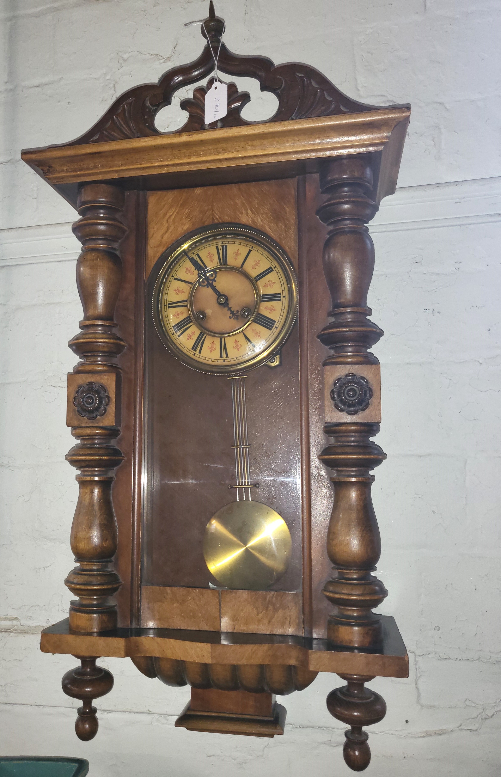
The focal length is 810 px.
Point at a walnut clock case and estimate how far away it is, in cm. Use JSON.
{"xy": [228, 399], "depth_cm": 95.9}
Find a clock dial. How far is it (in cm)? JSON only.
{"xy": [224, 298], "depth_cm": 95.9}
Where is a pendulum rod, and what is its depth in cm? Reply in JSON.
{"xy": [241, 440], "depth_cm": 95.1}
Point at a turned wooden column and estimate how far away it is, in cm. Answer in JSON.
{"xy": [349, 440], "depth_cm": 88.3}
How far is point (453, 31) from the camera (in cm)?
108.1
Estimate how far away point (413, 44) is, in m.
1.09
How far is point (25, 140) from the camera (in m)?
1.21
